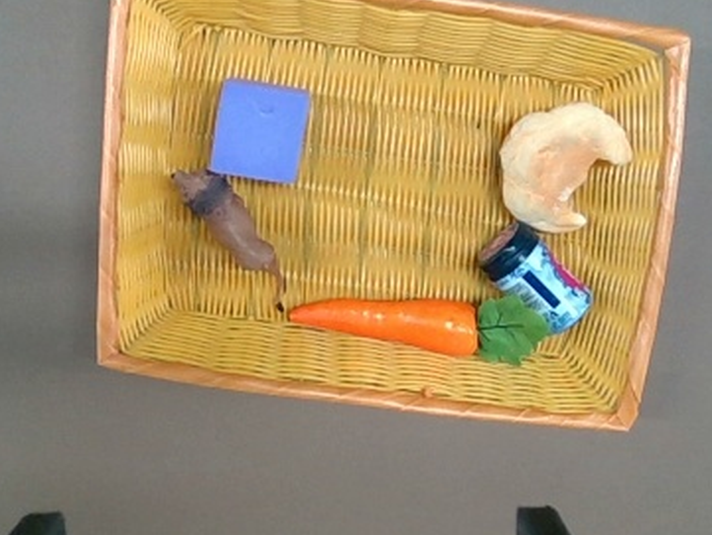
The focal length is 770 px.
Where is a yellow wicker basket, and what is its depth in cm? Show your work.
Position in the image: (417, 79)
Endpoints: (102, 162), (671, 229)
Size in pixels = √((671 − 102)² + (229 − 162)²) = 573 px
Real size ≈ 39.2 cm
Distance = focal length × real size ÷ size in pixels = 770 × 39.2 ÷ 573 = 52.7 cm
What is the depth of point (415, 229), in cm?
58.8
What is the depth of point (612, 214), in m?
0.565
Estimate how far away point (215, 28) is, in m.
0.557
